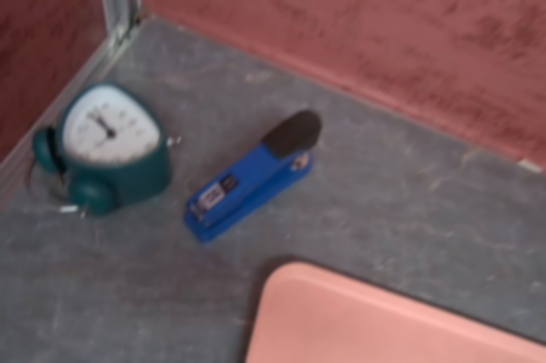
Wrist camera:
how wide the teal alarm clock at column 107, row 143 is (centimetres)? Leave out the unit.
9.2

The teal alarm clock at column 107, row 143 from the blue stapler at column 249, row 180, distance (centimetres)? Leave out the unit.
11.6

